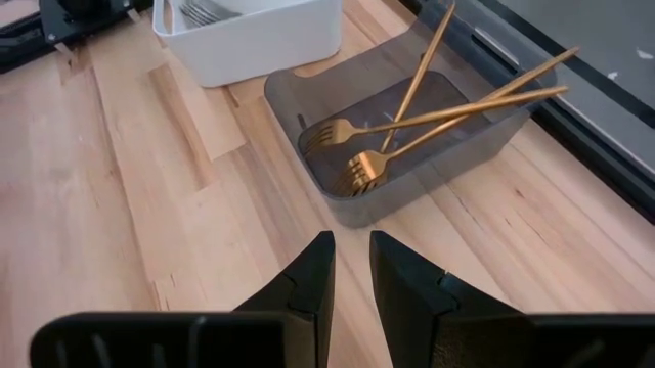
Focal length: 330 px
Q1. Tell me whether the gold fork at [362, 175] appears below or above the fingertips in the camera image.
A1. In the camera image, the gold fork at [362, 175] is above the fingertips.

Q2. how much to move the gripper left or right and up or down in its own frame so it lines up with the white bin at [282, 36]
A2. To center the white bin at [282, 36] on the tool axis, the gripper moves 2.1 inches to the left and 3.2 inches up.

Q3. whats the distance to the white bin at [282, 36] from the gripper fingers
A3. Looks like 11.4 inches.

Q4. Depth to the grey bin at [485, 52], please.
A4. Looks like 11.4 inches.

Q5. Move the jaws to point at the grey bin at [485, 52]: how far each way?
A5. The offset is 5.1 inches to the right and 2.5 inches up.

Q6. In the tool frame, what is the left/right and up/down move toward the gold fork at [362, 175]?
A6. In the end effector's frame, pointing the fingers straight at the gold fork at [362, 175] calls for a shift of 0.8 inches to the right and 1.3 inches down.

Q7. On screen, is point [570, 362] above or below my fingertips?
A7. Point [570, 362] appears below the fingertips in the camera image.

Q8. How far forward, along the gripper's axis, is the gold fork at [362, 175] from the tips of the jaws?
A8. Estimated 6.7 inches.

